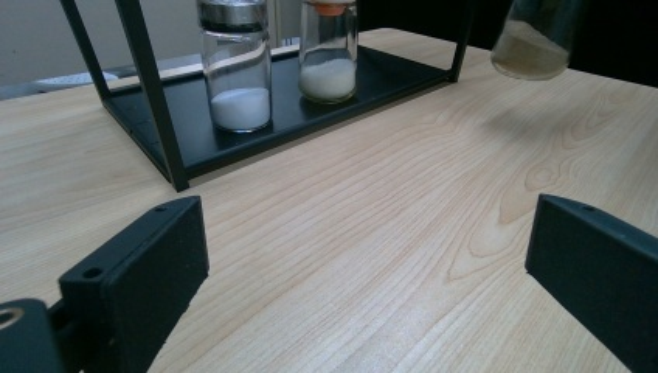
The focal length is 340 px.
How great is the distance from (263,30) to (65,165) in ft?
0.663

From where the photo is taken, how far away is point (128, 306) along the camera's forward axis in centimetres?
6.1

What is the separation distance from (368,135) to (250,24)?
15.0 centimetres

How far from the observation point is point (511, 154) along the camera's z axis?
0.323 m

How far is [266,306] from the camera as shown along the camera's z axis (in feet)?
0.595

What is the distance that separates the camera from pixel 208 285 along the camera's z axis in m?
0.191

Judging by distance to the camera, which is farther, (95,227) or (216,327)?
(95,227)

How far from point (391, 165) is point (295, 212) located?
0.104 meters

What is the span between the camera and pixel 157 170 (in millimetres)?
282

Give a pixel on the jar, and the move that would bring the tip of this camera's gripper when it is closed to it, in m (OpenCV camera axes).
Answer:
(536, 39), offset (0.185, -0.146, 0.201)

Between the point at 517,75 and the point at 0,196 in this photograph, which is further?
the point at 517,75

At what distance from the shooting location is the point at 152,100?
21.2cm

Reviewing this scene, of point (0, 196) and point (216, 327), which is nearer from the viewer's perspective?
point (216, 327)

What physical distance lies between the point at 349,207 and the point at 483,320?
0.371 ft

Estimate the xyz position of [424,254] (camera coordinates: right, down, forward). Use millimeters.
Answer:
(61, 43, 216)

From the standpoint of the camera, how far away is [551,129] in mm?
370

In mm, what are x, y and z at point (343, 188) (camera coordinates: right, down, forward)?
(12, 1, 270)

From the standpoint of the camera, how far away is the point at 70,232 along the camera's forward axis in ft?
0.726
